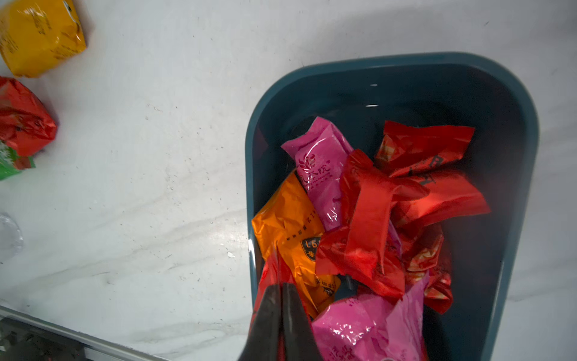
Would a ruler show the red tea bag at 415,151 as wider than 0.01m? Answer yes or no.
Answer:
yes
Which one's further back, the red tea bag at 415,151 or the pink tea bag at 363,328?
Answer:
the red tea bag
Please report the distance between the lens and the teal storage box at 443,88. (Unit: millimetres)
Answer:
approximately 130mm
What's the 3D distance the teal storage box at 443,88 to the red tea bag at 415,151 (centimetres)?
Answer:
approximately 4.0cm
